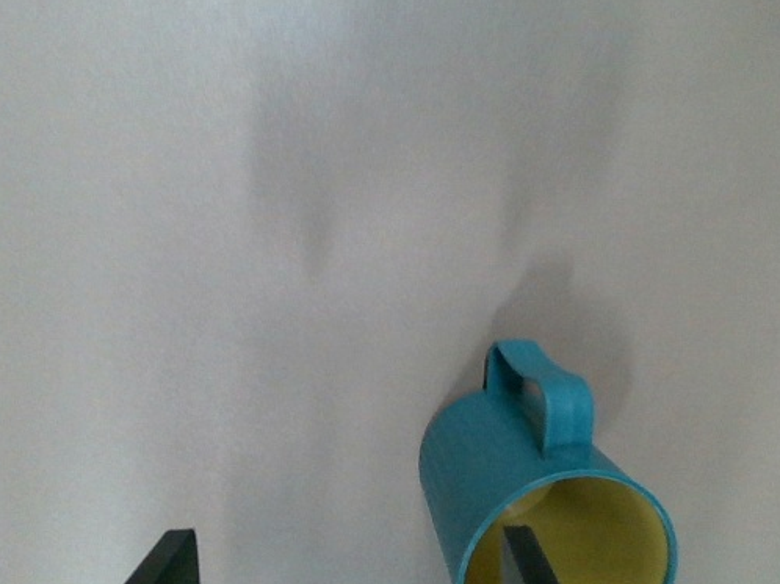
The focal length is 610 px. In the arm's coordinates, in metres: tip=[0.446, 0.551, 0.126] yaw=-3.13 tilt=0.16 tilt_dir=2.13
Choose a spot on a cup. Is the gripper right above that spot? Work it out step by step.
Cup: at (541, 515)
Where the gripper would land: (341, 383)
Gap right in the image ≈ 0.089 m
Gap up in the image ≈ -0.060 m
Image right, in the arm's axes = (cos(yaw), sin(yaw)) = (cos(-3.13), sin(-3.13)) = (-1.000, -0.012)
Image up, in the arm's axes = (-sin(yaw), cos(yaw)) = (0.012, -1.000)
Move = gap right × image right + gap up × image up = 0.089 × (-1.000, -0.012) + (-0.060) × (0.012, -1.000) = (-0.090, 0.059) m
New position = tip + move = (0.446, 0.551) + (-0.090, 0.059) = (0.356, 0.610) m
Distance to move = √((-0.090)² + 0.059²) = 0.108 m
Lined up (within 0.02 m)? 0.108 ≥ 0.02, so no
